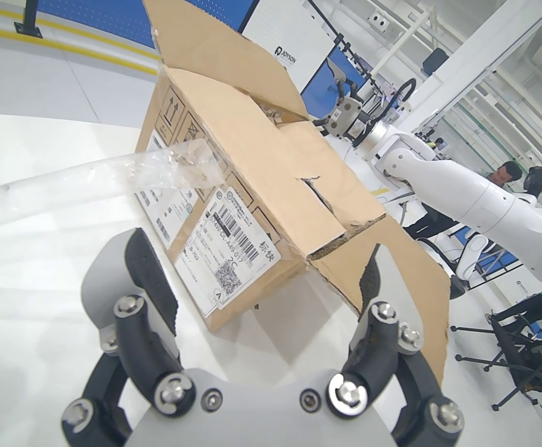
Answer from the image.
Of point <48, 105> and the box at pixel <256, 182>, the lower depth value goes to the box at pixel <256, 182>.
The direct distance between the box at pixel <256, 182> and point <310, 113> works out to 415.5 cm.
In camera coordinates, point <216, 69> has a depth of 28.2 cm.
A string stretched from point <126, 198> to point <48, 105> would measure 126.3 cm.
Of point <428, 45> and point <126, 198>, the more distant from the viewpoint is point <428, 45>.
